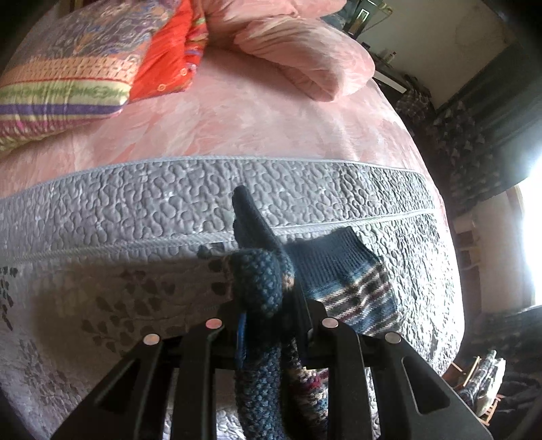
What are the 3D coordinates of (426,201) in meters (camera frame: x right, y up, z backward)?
(0.539, 0.094, -0.569)

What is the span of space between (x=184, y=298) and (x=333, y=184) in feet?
1.18

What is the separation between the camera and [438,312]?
0.45 m

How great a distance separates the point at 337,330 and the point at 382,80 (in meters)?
1.64

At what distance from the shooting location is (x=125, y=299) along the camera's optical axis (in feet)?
0.78

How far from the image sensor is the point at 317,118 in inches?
19.06

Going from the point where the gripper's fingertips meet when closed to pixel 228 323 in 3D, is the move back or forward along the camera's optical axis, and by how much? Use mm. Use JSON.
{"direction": "back", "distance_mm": 48}

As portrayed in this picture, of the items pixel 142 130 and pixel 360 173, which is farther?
pixel 360 173

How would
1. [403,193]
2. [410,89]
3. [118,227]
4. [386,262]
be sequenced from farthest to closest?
[410,89] → [403,193] → [386,262] → [118,227]

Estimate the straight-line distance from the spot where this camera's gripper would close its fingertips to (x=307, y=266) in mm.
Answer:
218

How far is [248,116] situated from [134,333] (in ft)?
1.54

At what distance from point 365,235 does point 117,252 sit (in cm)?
47.1

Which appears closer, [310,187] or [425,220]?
[310,187]

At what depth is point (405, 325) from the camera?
38.8 centimetres

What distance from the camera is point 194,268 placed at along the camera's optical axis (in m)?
0.29

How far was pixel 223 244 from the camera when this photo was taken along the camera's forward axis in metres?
0.32

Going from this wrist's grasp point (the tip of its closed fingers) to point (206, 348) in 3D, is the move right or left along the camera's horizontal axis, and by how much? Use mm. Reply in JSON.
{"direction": "left", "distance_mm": 24}

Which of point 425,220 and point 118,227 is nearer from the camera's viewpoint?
point 118,227

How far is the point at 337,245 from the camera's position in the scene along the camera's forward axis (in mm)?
377

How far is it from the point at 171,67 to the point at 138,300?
46.1cm

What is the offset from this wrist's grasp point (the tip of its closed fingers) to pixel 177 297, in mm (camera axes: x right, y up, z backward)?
(-136, -64, -138)

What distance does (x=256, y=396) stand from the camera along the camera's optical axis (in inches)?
3.21

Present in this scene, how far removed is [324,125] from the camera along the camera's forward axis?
1.591 feet

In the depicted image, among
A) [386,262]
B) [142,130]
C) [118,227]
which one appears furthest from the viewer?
[386,262]

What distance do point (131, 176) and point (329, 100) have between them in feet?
1.72

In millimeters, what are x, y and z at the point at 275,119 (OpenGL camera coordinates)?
(11, 255, -436)

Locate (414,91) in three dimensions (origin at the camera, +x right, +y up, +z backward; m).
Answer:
(1.213, 1.167, -1.153)
